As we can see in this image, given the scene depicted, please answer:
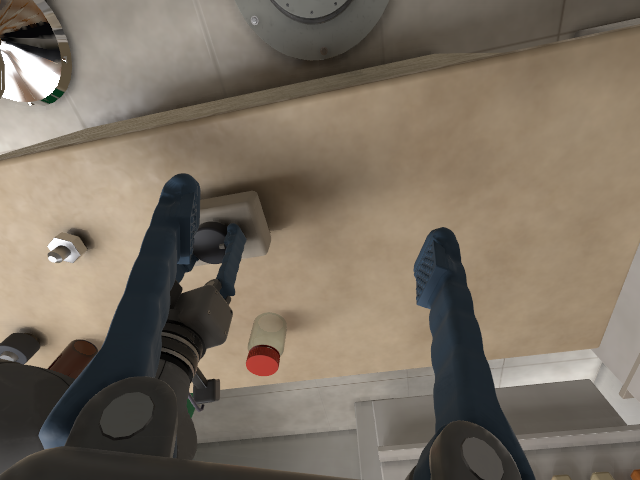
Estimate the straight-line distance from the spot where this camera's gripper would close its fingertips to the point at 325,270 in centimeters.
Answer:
39.3

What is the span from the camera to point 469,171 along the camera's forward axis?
46.7 cm

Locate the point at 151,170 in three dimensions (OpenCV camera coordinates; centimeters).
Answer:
(-25.6, -10.6, 47.2)

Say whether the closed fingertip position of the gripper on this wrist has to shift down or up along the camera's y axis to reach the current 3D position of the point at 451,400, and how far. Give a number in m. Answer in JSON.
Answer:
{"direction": "down", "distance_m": 0.056}

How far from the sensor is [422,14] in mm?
1050

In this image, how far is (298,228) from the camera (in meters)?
0.520

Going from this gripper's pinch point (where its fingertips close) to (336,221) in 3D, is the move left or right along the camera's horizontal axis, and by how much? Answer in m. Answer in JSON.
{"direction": "right", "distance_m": 0.030}

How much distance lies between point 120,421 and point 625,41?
0.593 m

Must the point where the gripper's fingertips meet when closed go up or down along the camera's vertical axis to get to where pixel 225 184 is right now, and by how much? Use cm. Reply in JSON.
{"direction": "up", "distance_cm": 7.8}

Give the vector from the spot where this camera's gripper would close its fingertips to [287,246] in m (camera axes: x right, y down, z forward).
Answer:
(-0.053, 0.019, 0.362)

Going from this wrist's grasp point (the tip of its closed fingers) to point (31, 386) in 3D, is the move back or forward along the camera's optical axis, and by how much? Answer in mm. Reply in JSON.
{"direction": "forward", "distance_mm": 27}

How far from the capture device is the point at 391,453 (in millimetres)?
1510

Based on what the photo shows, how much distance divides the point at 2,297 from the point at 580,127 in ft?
3.393

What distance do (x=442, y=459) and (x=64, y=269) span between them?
2.314ft

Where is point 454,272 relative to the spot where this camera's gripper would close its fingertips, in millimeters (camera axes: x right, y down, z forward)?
(65, 23, -34)

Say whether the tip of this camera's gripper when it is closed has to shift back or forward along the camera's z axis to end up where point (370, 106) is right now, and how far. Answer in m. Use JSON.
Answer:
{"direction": "forward", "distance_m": 0.246}

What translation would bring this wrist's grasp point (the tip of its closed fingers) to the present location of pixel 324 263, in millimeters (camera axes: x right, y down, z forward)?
(11, 50, 380)

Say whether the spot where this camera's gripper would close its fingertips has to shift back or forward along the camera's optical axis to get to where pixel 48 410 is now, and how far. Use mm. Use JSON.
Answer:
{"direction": "forward", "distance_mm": 22}

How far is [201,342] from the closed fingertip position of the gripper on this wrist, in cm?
18.8

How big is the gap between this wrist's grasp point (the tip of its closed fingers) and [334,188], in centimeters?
31.6
